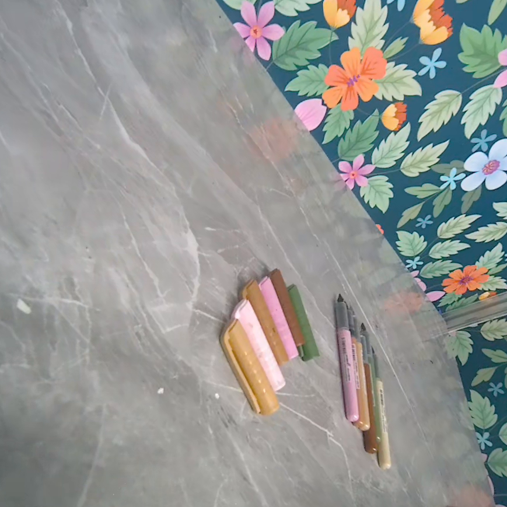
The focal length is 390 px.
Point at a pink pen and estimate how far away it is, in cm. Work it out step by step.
Location: (346, 355)
Edges: (340, 295), (353, 422)
Size in the image = √((353 − 340)² + (422 − 295)²) = 128 px
Actual size ≈ 12.0 cm
Depth = focal length × actual size ÷ size in the image = 390 × 12.0 ÷ 128 = 36.6 cm
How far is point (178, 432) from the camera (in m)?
0.191
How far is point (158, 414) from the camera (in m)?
0.185
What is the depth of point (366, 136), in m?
0.572
